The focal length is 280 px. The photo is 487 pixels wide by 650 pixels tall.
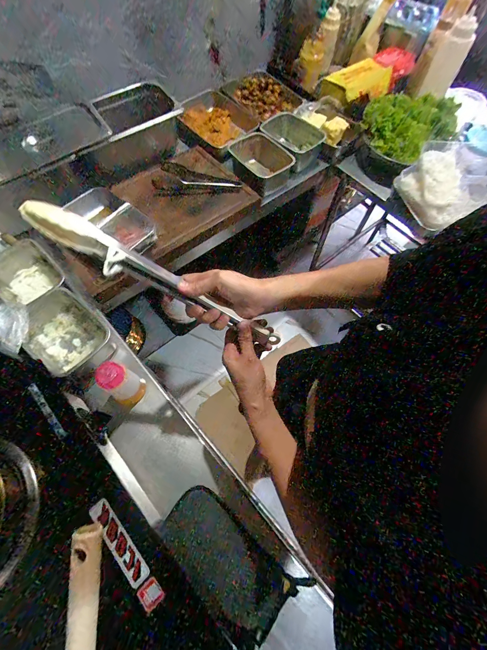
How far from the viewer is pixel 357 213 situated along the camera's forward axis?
5.469 ft

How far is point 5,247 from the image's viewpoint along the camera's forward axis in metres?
0.70

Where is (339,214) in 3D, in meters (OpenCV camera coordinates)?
(0.525, -0.606, 1.540)

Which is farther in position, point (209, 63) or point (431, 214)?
point (209, 63)

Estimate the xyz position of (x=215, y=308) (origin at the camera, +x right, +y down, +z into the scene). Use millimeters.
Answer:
(-40, -23, 393)

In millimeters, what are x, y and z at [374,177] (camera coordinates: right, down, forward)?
(408, -460, 875)

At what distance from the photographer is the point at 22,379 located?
500mm

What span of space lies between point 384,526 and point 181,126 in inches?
42.49

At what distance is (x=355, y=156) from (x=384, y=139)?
0.08 metres

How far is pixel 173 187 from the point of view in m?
0.80

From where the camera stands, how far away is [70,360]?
23.91 inches

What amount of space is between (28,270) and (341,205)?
1366 millimetres

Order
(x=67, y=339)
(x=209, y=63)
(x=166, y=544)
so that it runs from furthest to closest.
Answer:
(x=209, y=63)
(x=67, y=339)
(x=166, y=544)

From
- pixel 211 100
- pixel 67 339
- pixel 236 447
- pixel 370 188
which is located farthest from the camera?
pixel 211 100

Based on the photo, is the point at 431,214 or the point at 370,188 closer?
the point at 431,214

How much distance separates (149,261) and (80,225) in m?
0.09

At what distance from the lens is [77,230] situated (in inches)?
13.58

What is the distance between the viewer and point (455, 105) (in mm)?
779

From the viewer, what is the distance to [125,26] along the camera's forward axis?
0.85 m

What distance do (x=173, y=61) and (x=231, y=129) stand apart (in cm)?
28.8

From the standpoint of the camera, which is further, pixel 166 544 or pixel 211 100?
pixel 211 100

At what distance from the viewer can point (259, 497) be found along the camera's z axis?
519 mm

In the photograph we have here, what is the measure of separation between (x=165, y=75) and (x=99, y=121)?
475 millimetres
